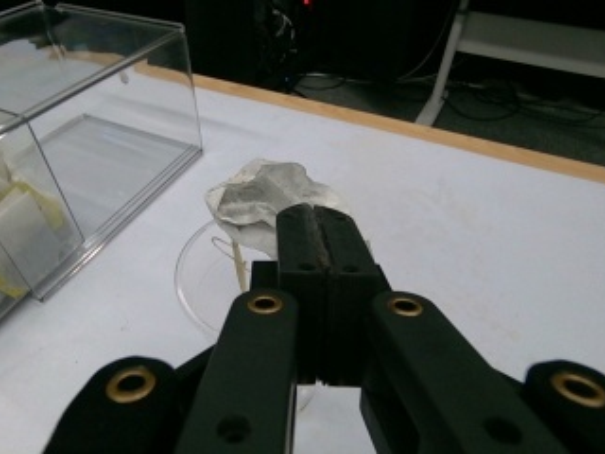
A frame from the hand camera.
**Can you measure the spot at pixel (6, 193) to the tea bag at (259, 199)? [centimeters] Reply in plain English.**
The estimated distance from the tea bag at (259, 199) to the spot at pixel (6, 193) is 15.7 centimetres.

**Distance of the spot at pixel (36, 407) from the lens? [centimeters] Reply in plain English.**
The distance from the camera to the spot at pixel (36, 407) is 20.6 centimetres.

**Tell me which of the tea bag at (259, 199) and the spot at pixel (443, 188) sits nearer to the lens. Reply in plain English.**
Of the tea bag at (259, 199) and the spot at pixel (443, 188), the one in front from the camera's view is the tea bag at (259, 199).

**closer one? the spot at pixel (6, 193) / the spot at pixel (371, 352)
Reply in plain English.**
The spot at pixel (6, 193) and the spot at pixel (371, 352) differ in depth, and the closer of them is the spot at pixel (371, 352).

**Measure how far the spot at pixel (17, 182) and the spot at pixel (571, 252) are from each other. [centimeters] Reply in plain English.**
In the real scene, the spot at pixel (17, 182) and the spot at pixel (571, 252) are separated by 36.0 centimetres, point to point.

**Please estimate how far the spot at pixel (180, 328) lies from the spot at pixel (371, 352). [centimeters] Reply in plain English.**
Between the spot at pixel (180, 328) and the spot at pixel (371, 352), the distance is 19.1 centimetres.

